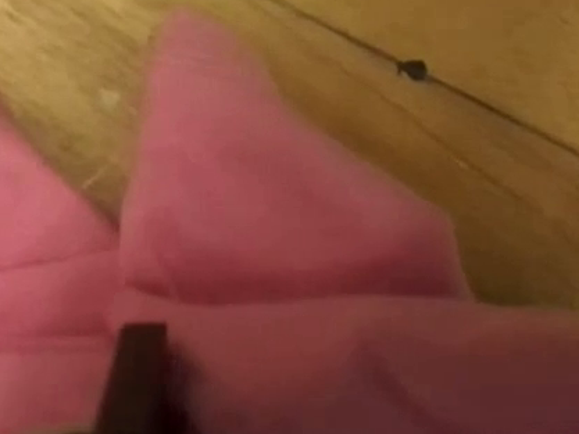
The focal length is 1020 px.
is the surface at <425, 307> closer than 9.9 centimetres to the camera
No
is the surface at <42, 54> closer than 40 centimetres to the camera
Yes
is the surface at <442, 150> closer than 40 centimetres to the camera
Yes
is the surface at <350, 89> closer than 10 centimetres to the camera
No
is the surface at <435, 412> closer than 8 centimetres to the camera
No
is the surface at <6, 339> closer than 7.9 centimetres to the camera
No
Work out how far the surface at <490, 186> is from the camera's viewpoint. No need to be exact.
The depth is 22 centimetres.
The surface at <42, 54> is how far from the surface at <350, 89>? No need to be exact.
Somewhere around 6 centimetres.
